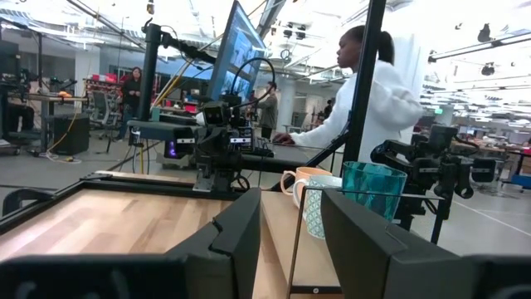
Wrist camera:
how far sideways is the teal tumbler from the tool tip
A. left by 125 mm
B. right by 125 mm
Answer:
B
